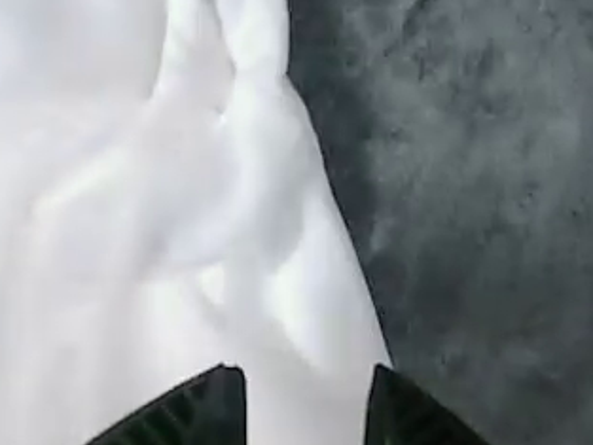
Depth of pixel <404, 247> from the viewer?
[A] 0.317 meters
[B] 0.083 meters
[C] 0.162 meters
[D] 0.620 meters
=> [C]
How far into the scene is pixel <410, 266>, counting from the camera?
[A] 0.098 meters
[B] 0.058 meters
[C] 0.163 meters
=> [C]
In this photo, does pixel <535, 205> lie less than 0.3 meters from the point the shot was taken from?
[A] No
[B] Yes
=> [B]
